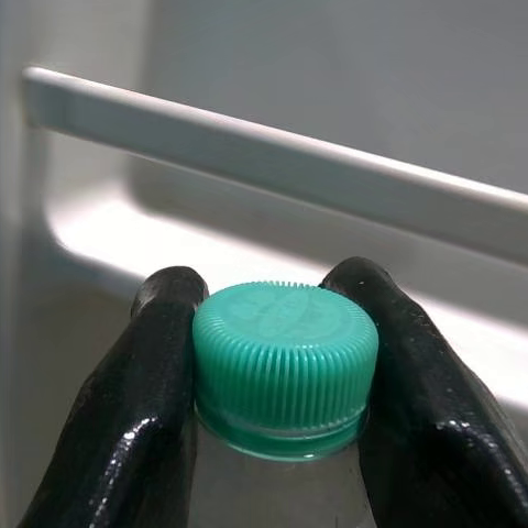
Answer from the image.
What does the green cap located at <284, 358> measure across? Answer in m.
0.027

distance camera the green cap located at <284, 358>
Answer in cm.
6.1

